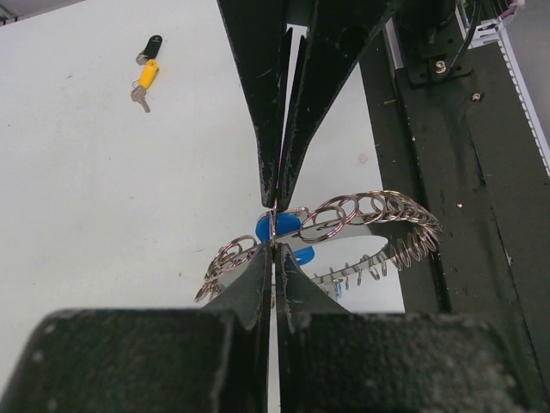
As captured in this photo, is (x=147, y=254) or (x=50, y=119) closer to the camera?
(x=147, y=254)

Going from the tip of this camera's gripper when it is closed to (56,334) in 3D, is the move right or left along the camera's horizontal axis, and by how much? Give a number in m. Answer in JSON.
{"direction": "left", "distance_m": 0.020}

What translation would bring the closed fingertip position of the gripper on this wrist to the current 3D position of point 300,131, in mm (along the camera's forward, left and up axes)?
(-27, -10, 46)

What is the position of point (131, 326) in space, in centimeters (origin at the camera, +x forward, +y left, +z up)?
(3.4, 1.5, -1.2)

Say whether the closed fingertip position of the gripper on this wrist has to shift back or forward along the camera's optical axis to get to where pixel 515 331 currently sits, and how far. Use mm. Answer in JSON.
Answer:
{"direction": "forward", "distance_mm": 152}

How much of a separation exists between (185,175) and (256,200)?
0.359 feet

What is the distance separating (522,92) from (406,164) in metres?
0.147

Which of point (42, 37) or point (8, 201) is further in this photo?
point (42, 37)

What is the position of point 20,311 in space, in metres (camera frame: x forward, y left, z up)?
(0.449, 0.348, -0.137)

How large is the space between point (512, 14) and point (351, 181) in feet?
0.912

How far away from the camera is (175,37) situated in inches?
20.82

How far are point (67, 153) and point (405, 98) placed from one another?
492 millimetres

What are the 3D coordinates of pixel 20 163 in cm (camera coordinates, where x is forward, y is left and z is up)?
(53.3, 41.4, 7.4)

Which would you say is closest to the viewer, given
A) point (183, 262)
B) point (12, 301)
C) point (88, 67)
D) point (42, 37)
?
point (183, 262)

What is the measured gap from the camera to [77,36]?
1.939 ft

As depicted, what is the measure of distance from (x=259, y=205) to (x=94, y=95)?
35.2cm

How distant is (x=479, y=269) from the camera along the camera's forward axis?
324 millimetres

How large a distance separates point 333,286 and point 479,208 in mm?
169

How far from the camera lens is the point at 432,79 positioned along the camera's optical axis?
1.279 ft

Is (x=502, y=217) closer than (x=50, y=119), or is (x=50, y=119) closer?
(x=502, y=217)

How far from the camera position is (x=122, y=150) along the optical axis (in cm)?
48.8

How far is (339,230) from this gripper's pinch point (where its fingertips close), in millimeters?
45

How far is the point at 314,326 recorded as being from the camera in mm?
34

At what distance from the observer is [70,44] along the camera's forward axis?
590 mm

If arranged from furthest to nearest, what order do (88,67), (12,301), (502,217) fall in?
(88,67)
(12,301)
(502,217)

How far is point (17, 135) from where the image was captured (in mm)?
553

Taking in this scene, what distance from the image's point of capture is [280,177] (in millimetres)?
142
